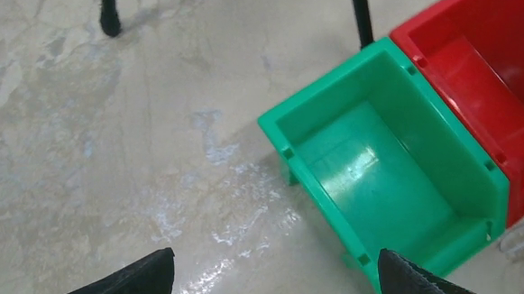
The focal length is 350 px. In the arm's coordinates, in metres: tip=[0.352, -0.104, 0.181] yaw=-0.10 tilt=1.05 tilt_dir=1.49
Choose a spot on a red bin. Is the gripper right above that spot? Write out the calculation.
Red bin: at (493, 46)
Where the gripper would land: (288, 264)
Gap right in the image ≈ 0.191 m
Gap up in the image ≈ 0.198 m
Image right, in the arm's axes = (cos(yaw), sin(yaw)) = (cos(-0.10), sin(-0.10)) = (0.995, -0.100)
Image up, in the arm's axes = (-sin(yaw), cos(yaw)) = (0.100, 0.995)
Move = gap right × image right + gap up × image up = 0.191 × (0.995, -0.100) + 0.198 × (0.100, 0.995) = (0.210, 0.178) m
New position = tip + move = (0.352, -0.104) + (0.210, 0.178) = (0.562, 0.074) m
Length of the move = √(0.210² + 0.178²) = 0.275 m
Lined up (within 0.02 m)? 0.275 ≥ 0.02, so no
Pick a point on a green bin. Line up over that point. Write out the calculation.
Green bin: at (388, 163)
Where the gripper would land: (288, 264)
Gap right in the image ≈ 0.091 m
Gap up in the image ≈ 0.091 m
Image right, in the arm's axes = (cos(yaw), sin(yaw)) = (cos(-0.10), sin(-0.10)) = (0.995, -0.100)
Image up, in the arm's axes = (-sin(yaw), cos(yaw)) = (0.100, 0.995)
Move = gap right × image right + gap up × image up = 0.091 × (0.995, -0.100) + 0.091 × (0.100, 0.995) = (0.100, 0.081) m
New position = tip + move = (0.352, -0.104) + (0.100, 0.081) = (0.452, -0.023) m
Length of the move = √(0.100² + 0.081²) = 0.129 m
Lined up to begin with (within 0.02 m)? 0.129 ≥ 0.02, so no
